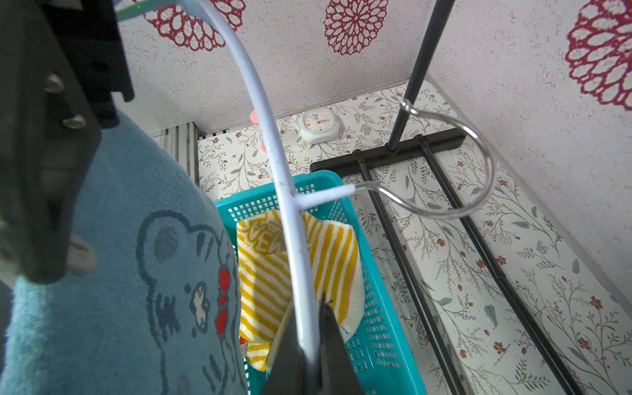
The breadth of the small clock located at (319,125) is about 11 cm.
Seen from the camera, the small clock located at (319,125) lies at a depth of 58 cm.
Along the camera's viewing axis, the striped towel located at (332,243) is 33 cm out.
